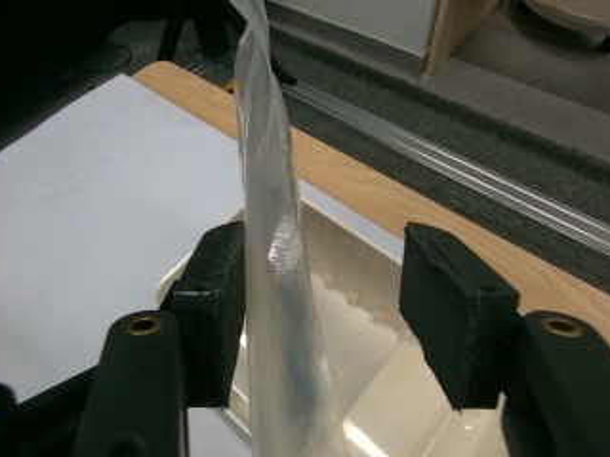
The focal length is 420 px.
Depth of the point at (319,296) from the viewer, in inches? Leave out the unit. 14.2
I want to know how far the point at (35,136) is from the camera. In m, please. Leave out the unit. 0.494
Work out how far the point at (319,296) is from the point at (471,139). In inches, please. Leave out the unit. 42.8
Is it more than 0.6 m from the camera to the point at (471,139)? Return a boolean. True
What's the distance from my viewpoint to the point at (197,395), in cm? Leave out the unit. 7.3
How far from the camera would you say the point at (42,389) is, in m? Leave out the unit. 0.329
